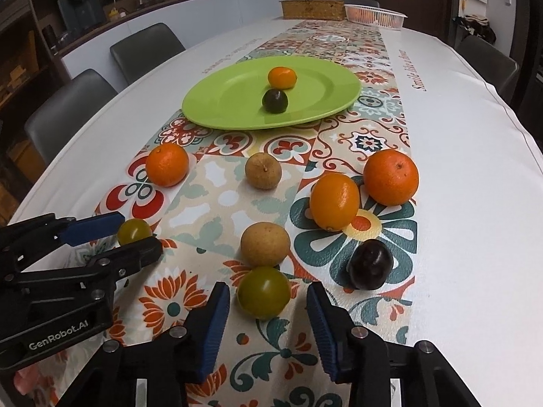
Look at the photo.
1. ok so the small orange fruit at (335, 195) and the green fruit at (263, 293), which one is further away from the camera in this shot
The small orange fruit.
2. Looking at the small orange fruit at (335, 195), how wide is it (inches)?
1.2 in.
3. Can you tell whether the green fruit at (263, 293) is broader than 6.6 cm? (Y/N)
N.
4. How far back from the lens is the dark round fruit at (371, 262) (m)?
0.114 m.
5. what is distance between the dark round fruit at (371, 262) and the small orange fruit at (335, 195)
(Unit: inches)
1.8 in.
